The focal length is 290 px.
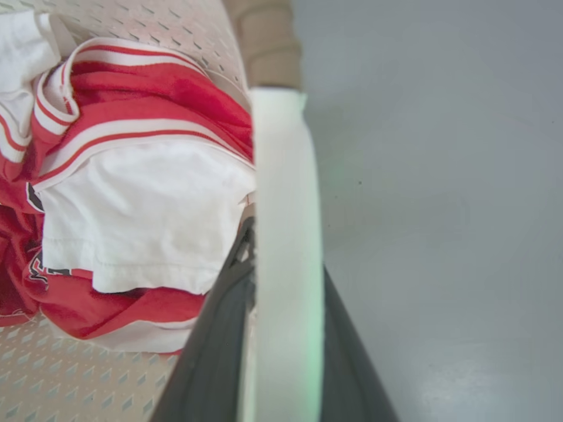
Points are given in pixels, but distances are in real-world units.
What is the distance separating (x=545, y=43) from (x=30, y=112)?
333mm

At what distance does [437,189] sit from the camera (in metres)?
0.223

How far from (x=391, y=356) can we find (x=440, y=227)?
0.120 m

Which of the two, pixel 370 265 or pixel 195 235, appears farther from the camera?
pixel 370 265

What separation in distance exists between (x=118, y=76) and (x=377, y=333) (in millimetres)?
270

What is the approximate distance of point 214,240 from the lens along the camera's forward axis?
0.614ft

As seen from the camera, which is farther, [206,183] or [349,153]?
[349,153]

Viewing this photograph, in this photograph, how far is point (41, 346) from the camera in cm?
20.4

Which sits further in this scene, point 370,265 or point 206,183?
point 370,265

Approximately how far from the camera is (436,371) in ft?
0.843

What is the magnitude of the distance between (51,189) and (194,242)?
0.316 ft

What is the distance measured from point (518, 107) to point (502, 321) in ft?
0.550

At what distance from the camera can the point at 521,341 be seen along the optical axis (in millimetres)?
245

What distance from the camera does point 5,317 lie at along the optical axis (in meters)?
0.210

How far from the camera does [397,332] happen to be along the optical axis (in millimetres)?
251

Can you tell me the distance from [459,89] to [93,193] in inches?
9.94

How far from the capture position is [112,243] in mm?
176

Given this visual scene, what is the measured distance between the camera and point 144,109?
16.2cm

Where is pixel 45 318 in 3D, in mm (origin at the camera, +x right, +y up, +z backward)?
(-192, -88, -222)

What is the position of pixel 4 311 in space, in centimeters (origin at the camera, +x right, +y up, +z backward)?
(-21.7, -7.9, -21.0)

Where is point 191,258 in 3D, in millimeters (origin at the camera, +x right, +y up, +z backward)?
(-60, -31, -188)
